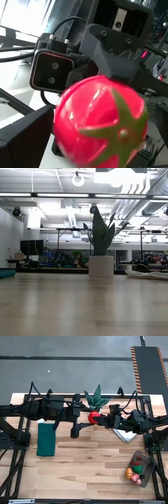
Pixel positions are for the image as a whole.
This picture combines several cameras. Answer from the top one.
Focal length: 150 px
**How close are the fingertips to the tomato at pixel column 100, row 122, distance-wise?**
About 1.6 in straight-line.

